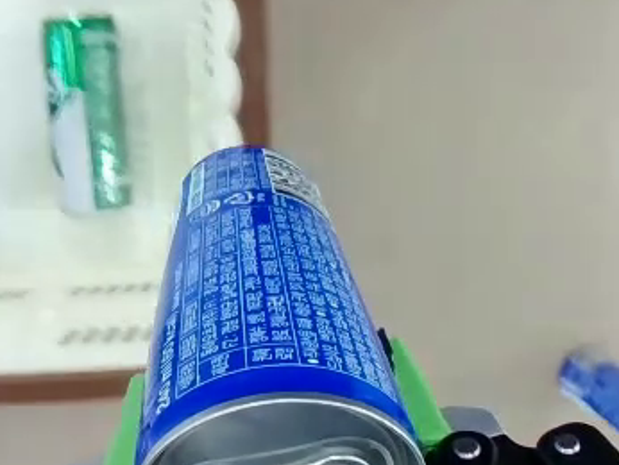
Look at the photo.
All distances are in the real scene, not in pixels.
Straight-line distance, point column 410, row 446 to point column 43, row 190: 40.5 cm.
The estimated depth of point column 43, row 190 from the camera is 44.4 cm.
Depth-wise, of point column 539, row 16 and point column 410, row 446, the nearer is point column 410, row 446.
